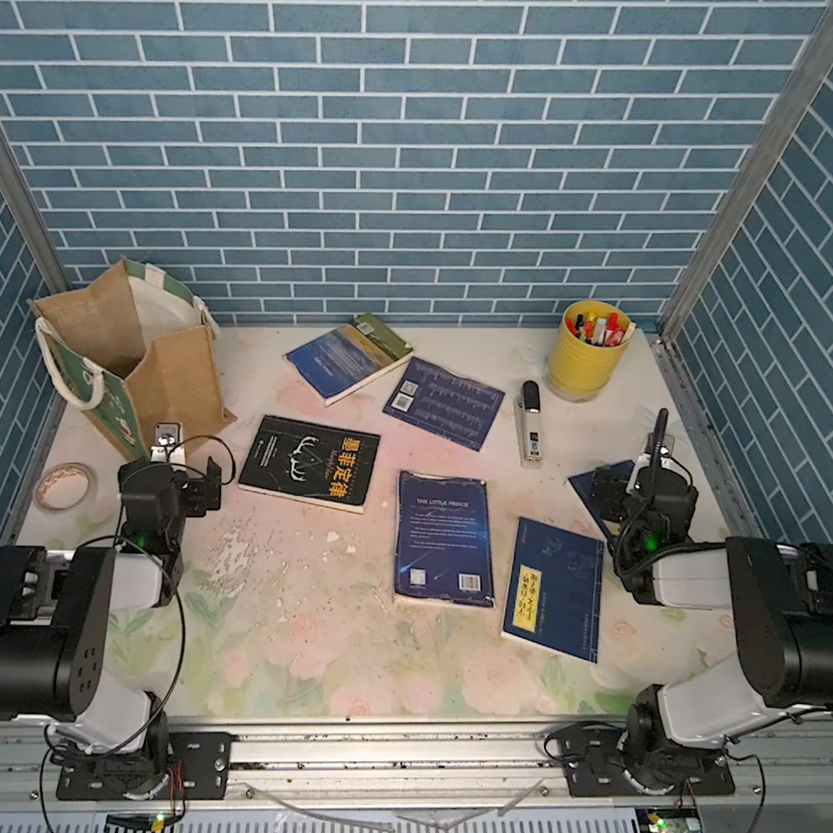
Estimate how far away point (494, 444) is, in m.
1.054
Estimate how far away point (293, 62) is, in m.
0.871
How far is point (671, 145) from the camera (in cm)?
97.8
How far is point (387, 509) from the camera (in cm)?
97.8
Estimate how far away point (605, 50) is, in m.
0.863
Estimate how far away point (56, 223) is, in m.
1.088
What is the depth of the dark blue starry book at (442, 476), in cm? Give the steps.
Opposite edges: (399, 471), (485, 480)
Real size ≈ 14.1 cm
Size in pixels = √((485 − 399)² + (480 − 471)²) = 86 px
Focal length ≈ 620 px
Distance from the camera = focal length × real size / size in pixels = 620 × 14.1 / 86 = 101.7 cm
